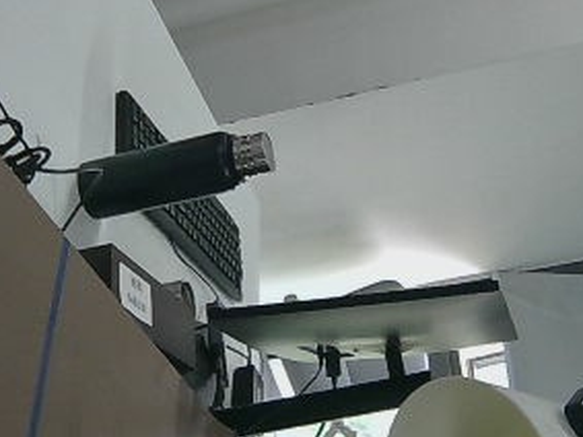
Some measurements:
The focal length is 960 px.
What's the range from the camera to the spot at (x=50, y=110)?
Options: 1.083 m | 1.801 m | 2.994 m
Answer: 1.083 m
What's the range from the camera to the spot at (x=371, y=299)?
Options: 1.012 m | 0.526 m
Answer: 1.012 m
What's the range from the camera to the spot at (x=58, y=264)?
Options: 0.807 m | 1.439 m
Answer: 0.807 m
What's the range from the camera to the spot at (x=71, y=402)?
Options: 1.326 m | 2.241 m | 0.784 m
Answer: 0.784 m
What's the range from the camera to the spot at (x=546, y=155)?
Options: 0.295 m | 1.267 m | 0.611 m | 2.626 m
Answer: 2.626 m
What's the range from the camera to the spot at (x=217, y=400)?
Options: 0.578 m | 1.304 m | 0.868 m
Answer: 1.304 m
